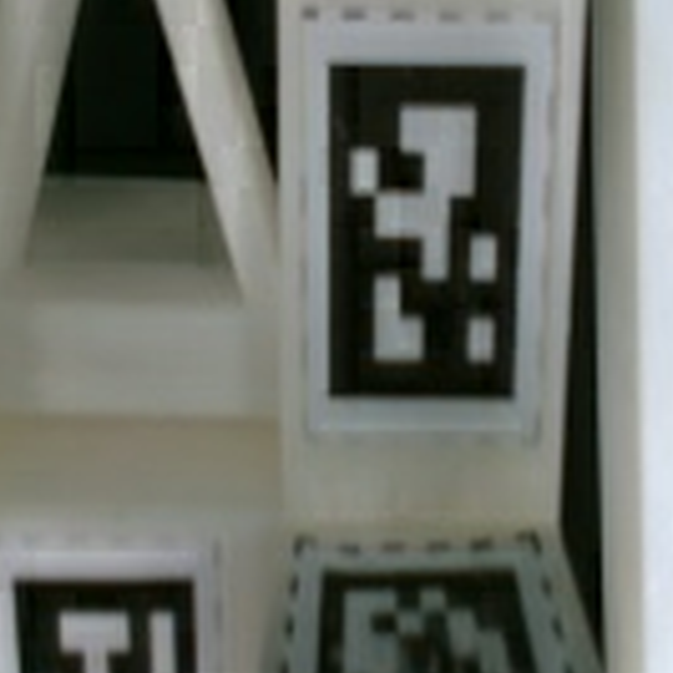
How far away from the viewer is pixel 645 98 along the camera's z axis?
14.7 centimetres

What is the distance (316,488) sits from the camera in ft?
0.30

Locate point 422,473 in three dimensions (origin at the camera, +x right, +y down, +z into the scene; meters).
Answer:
(0.010, 0.009, 0.091)

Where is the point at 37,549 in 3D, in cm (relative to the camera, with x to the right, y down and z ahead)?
(-3.5, 1.4, 9.6)

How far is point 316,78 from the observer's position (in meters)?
0.09

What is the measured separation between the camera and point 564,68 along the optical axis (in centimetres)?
8.4

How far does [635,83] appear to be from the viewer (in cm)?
14.8

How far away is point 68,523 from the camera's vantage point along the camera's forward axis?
9.5cm

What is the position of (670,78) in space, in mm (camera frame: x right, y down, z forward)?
(62, -27, 145)

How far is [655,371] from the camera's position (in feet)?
0.51

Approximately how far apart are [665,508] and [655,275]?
0.03 meters

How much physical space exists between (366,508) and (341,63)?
29mm

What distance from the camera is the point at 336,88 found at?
0.09 metres

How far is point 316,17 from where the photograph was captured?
85mm
